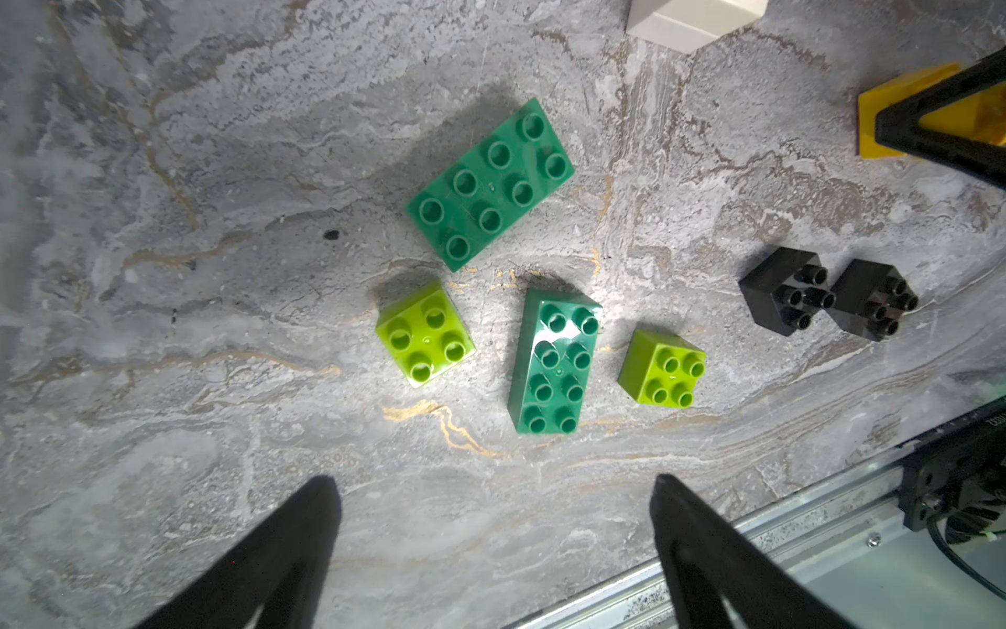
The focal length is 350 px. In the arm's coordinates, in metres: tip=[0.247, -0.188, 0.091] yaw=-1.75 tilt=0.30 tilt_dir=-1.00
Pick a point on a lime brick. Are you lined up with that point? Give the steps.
Lime brick: at (421, 328)
Where the gripper would land: (459, 366)
Gap right in the picture ≈ -0.017 m
Gap up in the picture ≈ 0.026 m
Picture right, in the arm's axes = (cos(yaw), sin(yaw)) = (cos(-1.75), sin(-1.75)) = (-0.178, -0.984)
Picture up, in the arm's axes = (-sin(yaw), cos(yaw)) = (0.984, -0.178)
Move = gap right × picture right + gap up × picture up = -0.017 × (-0.178, -0.984) + 0.026 × (0.984, -0.178) = (0.029, 0.012) m
Goal = tip + move = (0.247, -0.188) + (0.029, 0.012) = (0.276, -0.176) m
Length of the move = √(0.029² + 0.012²) = 0.031 m
Lined up (within 0.02 m)? 0.031 ≥ 0.02, so no
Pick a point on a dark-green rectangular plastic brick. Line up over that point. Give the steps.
Dark-green rectangular plastic brick: at (515, 169)
Where the gripper would land: (459, 366)
Gap right in the picture ≈ 0.022 m
Gap up in the picture ≈ 0.083 m
Picture right, in the arm's axes = (cos(yaw), sin(yaw)) = (cos(-1.75), sin(-1.75)) = (-0.178, -0.984)
Picture up, in the arm's axes = (-sin(yaw), cos(yaw)) = (0.984, -0.178)
Move = gap right × picture right + gap up × picture up = 0.022 × (-0.178, -0.984) + 0.083 × (0.984, -0.178) = (0.078, -0.036) m
Goal = tip + move = (0.247, -0.188) + (0.078, -0.036) = (0.325, -0.224) m
Length of the move = √(0.078² + (-0.036)²) = 0.086 m
Lined up already (within 0.02 m)? 0.086 ≥ 0.02, so no
